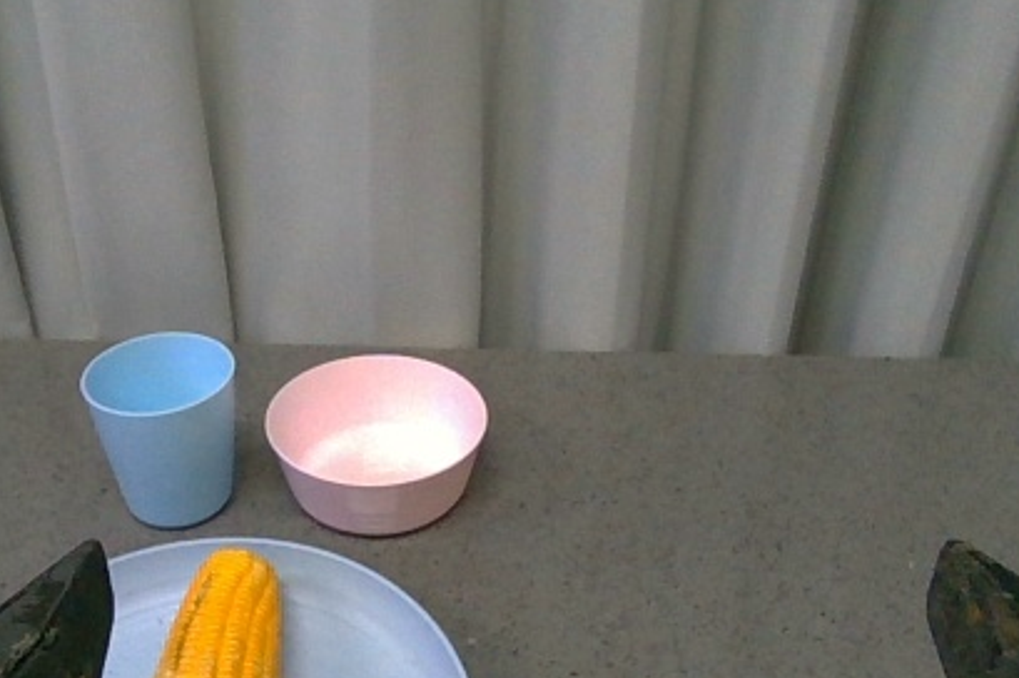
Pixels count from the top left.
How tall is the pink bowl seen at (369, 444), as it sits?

Around 4.4 centimeters.

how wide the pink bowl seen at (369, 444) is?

Around 11.3 centimeters.

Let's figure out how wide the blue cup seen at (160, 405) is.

Around 6.7 centimeters.

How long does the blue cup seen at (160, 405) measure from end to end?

Around 10.2 centimeters.

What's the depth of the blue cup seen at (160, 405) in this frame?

Around 54.0 centimeters.

